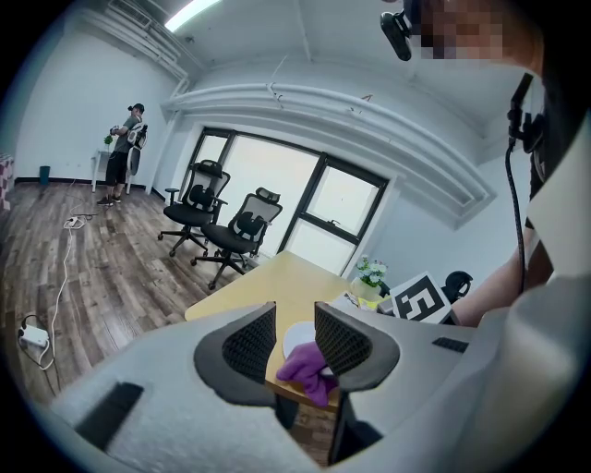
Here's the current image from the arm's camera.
Q: Distance from camera to the surface at (219, 116): does it exceed 1.3 metres?
A: yes
Q: What's the distance from my viewpoint to the plate at (297, 335)?
A: 0.26 metres
Q: If I'm looking through this camera, how far away is the surface at (192, 143)?
A: 2.19 metres
Q: Which would the camera see as farther away: the surface at (391, 238) or the surface at (307, 349)?
A: the surface at (391, 238)
Q: Estimate the true distance between the surface at (307, 349) and the plate at (297, 335).
A: 0.11 metres
